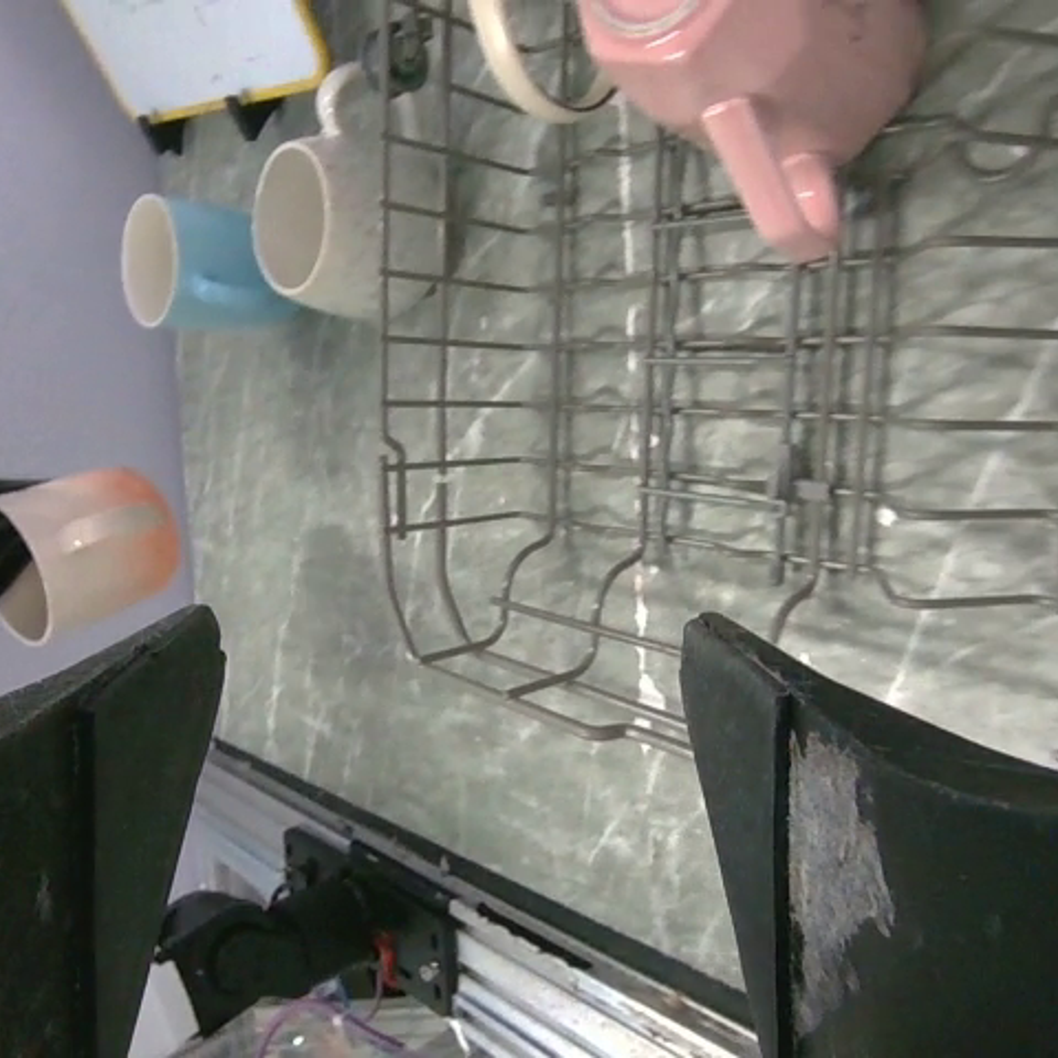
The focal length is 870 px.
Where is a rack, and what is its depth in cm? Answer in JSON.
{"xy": [891, 452], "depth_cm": 32.5}
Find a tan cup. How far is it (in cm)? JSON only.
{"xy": [98, 530], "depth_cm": 47.7}
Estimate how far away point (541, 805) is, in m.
0.485
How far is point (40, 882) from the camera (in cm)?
8.9
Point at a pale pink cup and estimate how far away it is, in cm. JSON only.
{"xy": [779, 82], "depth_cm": 25.4}
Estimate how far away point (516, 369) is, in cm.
46.4
